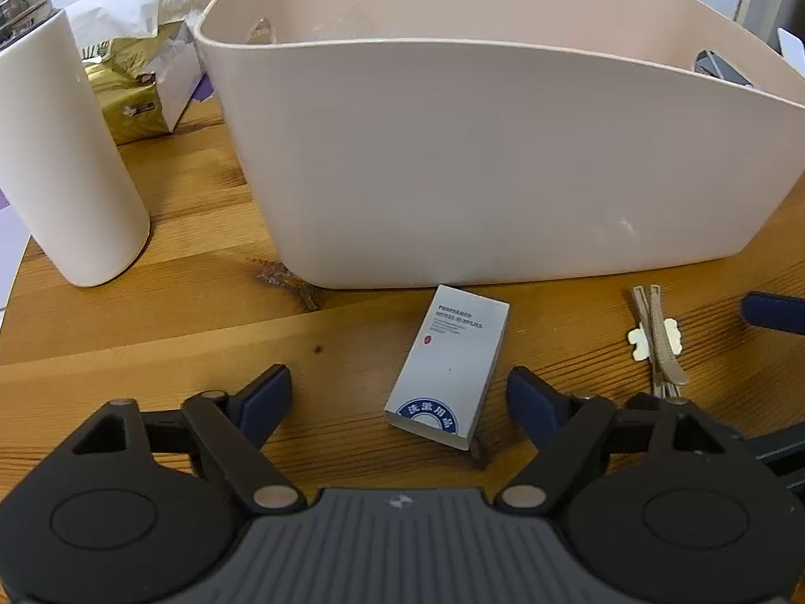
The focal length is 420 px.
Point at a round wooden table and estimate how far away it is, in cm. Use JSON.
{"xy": [117, 334], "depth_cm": 16.4}
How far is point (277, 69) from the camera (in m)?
0.088
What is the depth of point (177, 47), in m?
0.262
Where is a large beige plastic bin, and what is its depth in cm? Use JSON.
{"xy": [514, 157], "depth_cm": 11.5}
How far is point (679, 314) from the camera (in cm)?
17.6
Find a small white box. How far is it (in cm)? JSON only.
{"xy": [448, 365], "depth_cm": 14.3}
